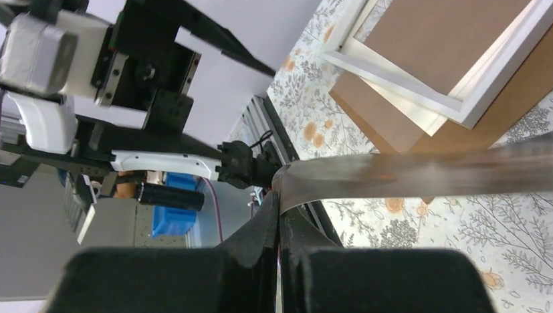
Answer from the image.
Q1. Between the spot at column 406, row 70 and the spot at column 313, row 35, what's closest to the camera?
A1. The spot at column 406, row 70.

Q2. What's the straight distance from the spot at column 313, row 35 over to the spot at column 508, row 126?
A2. 19.1 inches.

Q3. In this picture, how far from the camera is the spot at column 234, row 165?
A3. 22.8 inches.

